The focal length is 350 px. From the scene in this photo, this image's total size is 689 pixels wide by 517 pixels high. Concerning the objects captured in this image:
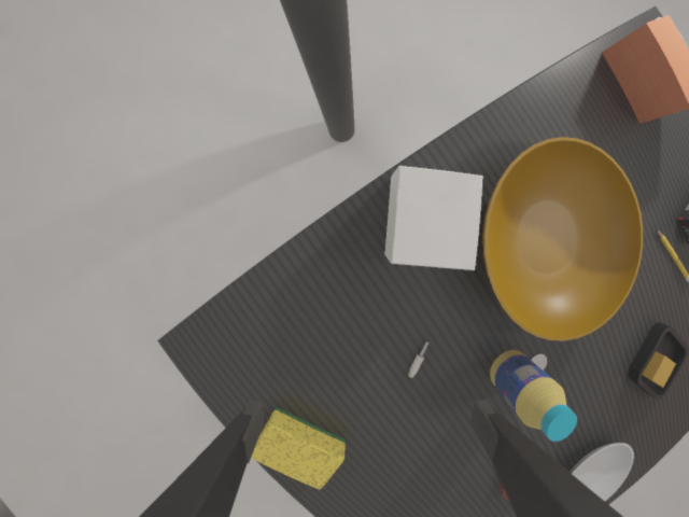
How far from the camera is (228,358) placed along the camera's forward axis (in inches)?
14.11

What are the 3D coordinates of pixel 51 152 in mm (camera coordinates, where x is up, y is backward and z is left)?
(506, -1183, 1399)

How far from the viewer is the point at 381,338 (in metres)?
0.348

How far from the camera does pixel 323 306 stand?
347mm

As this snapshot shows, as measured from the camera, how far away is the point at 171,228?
47.05 inches

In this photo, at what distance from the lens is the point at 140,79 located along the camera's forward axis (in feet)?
3.714

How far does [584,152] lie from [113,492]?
8.051 ft

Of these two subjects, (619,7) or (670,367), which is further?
(619,7)

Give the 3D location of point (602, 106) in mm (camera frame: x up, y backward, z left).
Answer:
(182, -306, -308)

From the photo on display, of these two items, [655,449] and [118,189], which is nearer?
[655,449]

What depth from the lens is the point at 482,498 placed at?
36.9 cm

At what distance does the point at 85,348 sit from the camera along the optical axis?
128.0 centimetres

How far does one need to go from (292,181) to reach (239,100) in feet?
1.215

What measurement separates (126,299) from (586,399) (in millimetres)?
1508

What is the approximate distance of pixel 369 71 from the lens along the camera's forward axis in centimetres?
110.1

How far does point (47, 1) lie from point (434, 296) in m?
2.508

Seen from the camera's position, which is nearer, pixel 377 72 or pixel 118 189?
pixel 377 72
